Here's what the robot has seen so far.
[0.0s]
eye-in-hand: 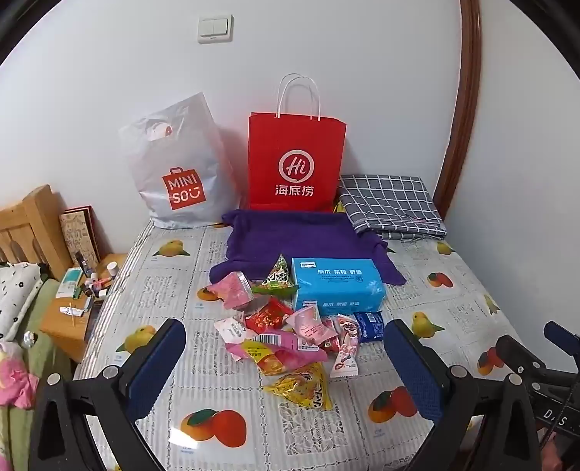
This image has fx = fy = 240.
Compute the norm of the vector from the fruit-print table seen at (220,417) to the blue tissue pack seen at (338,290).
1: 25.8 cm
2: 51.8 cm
1
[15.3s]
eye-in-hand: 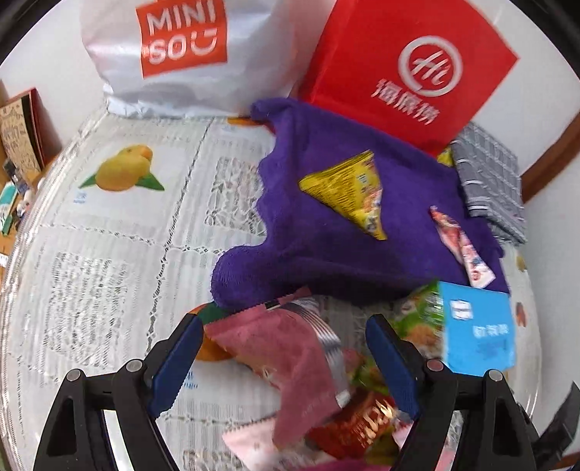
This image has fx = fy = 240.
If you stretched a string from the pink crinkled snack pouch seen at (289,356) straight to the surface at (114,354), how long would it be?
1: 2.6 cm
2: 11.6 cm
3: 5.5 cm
2
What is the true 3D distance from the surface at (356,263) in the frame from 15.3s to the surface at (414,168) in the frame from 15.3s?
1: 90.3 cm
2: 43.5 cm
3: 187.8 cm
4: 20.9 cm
4
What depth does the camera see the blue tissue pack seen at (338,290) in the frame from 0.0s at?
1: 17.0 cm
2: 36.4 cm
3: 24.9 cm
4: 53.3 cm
2
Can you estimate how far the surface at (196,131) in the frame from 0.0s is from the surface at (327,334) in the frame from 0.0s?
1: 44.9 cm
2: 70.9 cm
1
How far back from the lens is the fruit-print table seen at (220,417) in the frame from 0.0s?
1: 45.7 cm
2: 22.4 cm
2
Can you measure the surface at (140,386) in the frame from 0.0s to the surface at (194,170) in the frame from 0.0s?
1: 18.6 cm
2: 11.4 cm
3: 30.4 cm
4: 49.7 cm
4
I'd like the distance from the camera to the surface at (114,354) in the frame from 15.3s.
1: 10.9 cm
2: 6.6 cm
1
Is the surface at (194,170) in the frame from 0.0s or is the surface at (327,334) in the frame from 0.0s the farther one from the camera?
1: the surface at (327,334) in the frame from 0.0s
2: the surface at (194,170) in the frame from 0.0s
2
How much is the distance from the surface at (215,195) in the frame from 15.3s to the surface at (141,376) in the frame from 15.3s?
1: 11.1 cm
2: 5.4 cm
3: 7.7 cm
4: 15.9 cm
4
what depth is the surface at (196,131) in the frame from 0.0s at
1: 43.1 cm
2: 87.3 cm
1
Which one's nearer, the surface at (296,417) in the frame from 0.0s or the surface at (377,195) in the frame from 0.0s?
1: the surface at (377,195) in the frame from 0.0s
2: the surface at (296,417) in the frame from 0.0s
2
